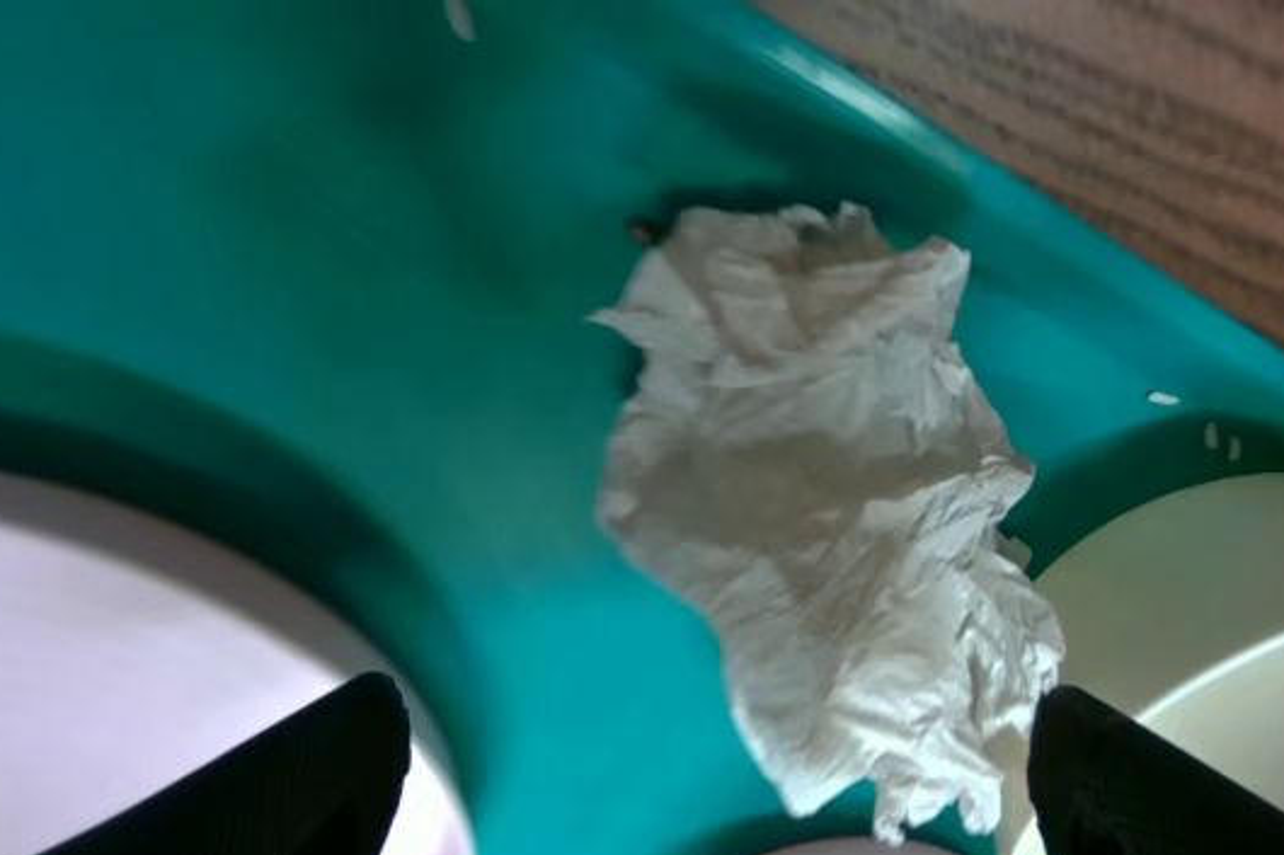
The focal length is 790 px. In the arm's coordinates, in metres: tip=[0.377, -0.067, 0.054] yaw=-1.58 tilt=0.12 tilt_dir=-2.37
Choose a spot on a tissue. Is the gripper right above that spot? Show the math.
Tissue: pixel (820, 475)
Spot straight below the gripper: (702, 582)
Offset right in the image ~ 0.017 m
Offset up in the image ~ 0.016 m
Image right, in the arm's axes = (cos(yaw), sin(yaw)) = (cos(-1.58), sin(-1.58)) = (-0.009, -1.000)
Image up, in the arm's axes = (-sin(yaw), cos(yaw)) = (1.000, -0.009)
Move = offset right * image right + offset up * image up = 0.017 * (-0.009, -1.000) + 0.016 * (1.000, -0.009) = (0.016, -0.017) m
Goal = tip + move = (0.377, -0.067) + (0.016, -0.017) = (0.393, -0.084) m
Length of the move = sqrt(0.016**2 + (-0.017)**2) = 0.023 m
Lined up (within 0.02 m)? 0.023 >= 0.02, so no
